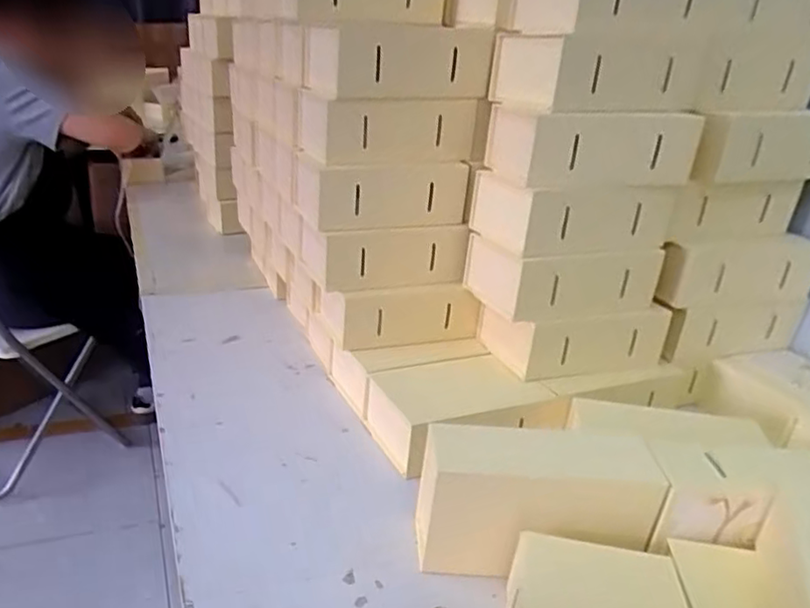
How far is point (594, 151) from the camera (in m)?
0.585
